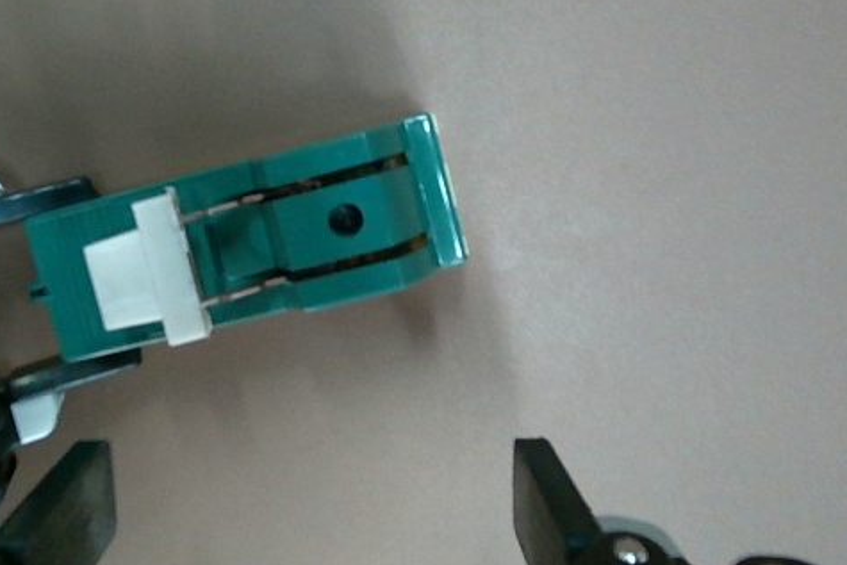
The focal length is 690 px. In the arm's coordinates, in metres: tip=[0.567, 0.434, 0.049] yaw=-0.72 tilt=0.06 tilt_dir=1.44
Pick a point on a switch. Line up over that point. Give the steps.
Switch: pixel (271, 250)
Going straight down, the gripper lands at: (327, 384)
Offset right in the image: about -0.012 m
Offset up in the image: about 0.048 m
Image right, in the arm's axes = (cos(yaw), sin(yaw)) = (cos(-0.72), sin(-0.72)) = (0.752, -0.659)
Image up, in the arm's axes = (-sin(yaw), cos(yaw)) = (0.659, 0.752)
Move = offset right * image right + offset up * image up = -0.012 * (0.752, -0.659) + 0.048 * (0.659, 0.752) = (0.023, 0.044) m
Target = tip + move = (0.567, 0.434) + (0.023, 0.044) = (0.590, 0.478) m
Length of the move = sqrt(0.023^2 + 0.044^2) = 0.050 m
Lined up already (within 0.02 m)? 0.050 >= 0.02, so no
